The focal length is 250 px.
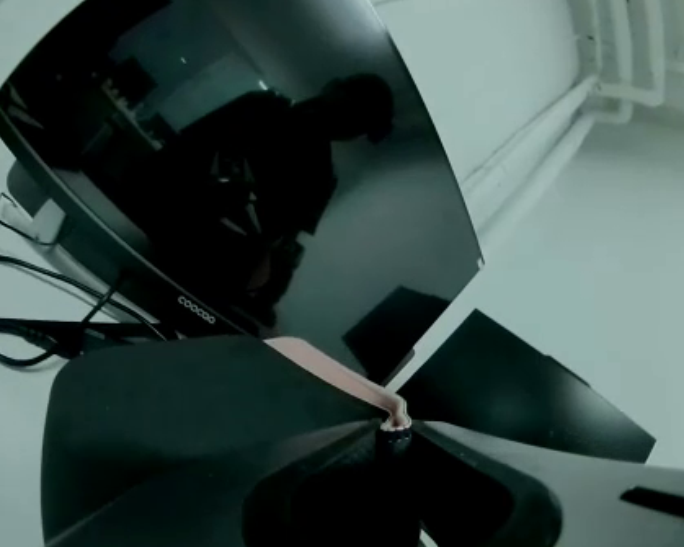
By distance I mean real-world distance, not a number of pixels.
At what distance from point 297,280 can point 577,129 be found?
5.115 ft

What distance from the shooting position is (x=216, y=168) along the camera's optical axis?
0.216m

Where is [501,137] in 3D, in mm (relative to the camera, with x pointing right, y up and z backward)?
(523, 486, -688)

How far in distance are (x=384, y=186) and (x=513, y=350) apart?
459mm

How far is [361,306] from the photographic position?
0.332m

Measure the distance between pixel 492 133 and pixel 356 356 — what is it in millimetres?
809

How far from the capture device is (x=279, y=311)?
0.933 ft

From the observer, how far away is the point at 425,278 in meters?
0.368

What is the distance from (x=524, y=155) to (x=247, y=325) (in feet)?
2.980

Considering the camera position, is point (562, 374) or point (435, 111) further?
point (435, 111)

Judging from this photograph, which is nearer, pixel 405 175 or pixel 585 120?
pixel 405 175

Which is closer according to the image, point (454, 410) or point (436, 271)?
point (436, 271)

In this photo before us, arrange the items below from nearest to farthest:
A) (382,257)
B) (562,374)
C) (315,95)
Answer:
1. (315,95)
2. (382,257)
3. (562,374)

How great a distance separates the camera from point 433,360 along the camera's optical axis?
517 mm

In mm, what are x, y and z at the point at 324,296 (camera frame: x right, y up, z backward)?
(-22, -28, -303)

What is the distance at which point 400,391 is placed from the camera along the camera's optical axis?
501 millimetres

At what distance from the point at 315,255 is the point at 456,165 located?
0.584 meters

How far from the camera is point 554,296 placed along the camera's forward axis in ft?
2.131

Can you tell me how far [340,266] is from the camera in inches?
11.83

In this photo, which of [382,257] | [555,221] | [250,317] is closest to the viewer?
[250,317]

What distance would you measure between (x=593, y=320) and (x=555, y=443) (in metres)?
0.498

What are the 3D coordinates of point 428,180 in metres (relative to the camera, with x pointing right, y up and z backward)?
(0.113, 0.129, -0.314)

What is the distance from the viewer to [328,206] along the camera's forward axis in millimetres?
272
